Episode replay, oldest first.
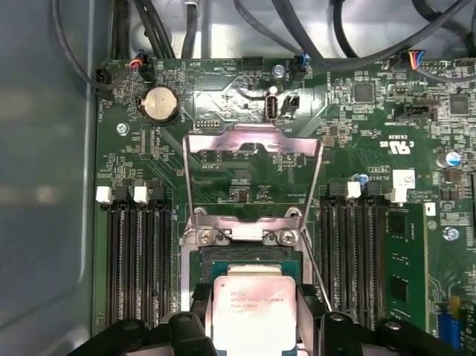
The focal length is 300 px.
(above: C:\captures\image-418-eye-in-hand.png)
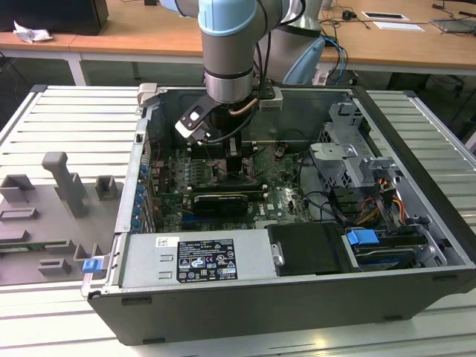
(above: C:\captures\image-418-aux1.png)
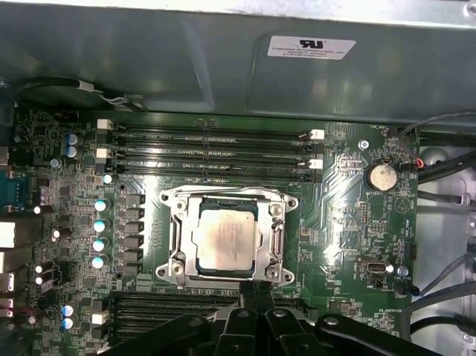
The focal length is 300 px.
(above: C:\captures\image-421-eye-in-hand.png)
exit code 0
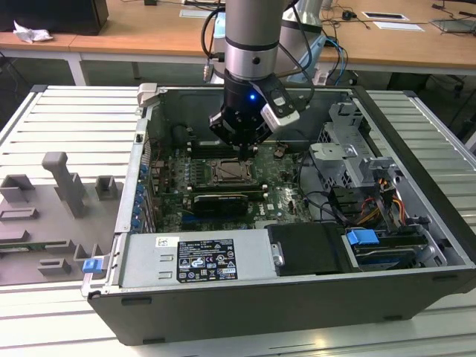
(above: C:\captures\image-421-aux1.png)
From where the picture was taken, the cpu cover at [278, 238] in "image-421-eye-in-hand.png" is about 0.21m away.
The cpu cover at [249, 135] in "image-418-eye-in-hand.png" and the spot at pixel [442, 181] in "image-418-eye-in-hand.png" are 0.13m apart.
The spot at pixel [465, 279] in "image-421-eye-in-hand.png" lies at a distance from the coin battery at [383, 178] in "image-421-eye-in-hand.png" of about 0.12m.
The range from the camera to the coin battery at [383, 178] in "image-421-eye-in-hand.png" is 0.22m.
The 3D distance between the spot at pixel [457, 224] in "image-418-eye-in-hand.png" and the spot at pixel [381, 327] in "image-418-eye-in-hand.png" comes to 0.11m.
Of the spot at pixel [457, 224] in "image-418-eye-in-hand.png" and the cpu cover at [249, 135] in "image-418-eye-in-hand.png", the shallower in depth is the cpu cover at [249, 135] in "image-418-eye-in-hand.png".
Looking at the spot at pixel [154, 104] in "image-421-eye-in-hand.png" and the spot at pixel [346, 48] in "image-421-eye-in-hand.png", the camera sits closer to the spot at pixel [346, 48] in "image-421-eye-in-hand.png".
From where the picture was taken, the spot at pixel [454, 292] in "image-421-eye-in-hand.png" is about 0.18m away.
